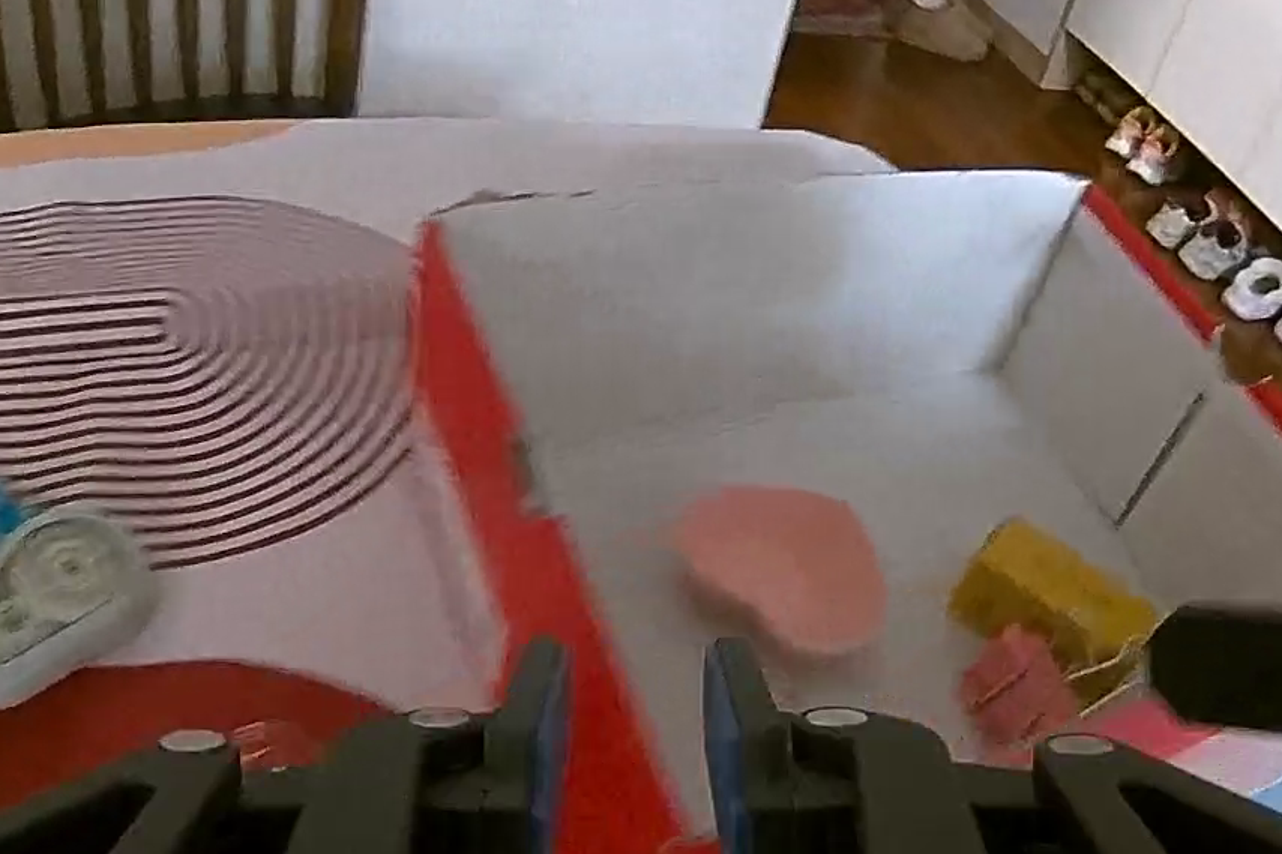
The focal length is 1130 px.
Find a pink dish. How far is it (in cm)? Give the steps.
Location: (785, 557)
Opposite edges: (700, 495), (881, 623)
Apparent size = sqrt((881 - 700)^2 + (623 - 495)^2) = 222 px
Physical size: about 7.6 cm
Distance from the camera = focal length * physical size / apparent size = 1130 * 7.6 / 222 = 38.7 cm
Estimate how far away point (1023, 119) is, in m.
2.489
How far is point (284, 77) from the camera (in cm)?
117.4
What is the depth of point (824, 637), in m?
0.359
